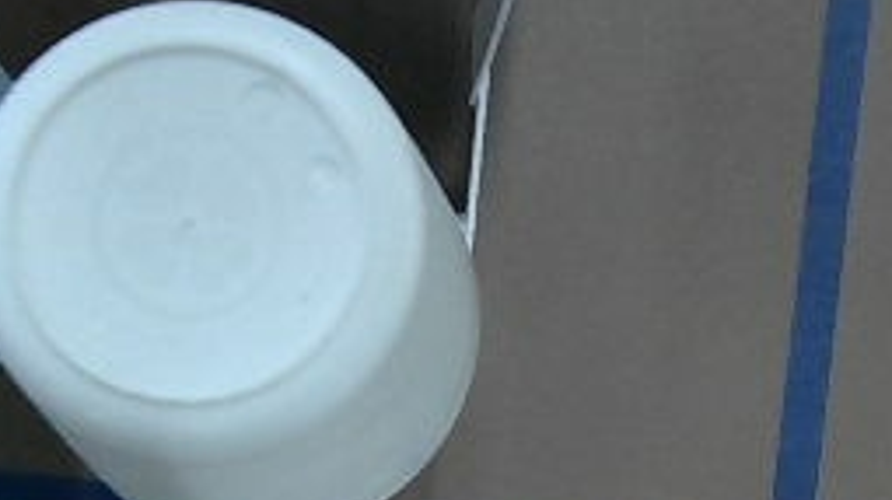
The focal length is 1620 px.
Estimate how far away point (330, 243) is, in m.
0.199
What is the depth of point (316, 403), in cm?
20.2
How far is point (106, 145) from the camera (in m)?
0.199
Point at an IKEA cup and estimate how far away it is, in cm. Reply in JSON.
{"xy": [222, 270], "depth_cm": 19.9}
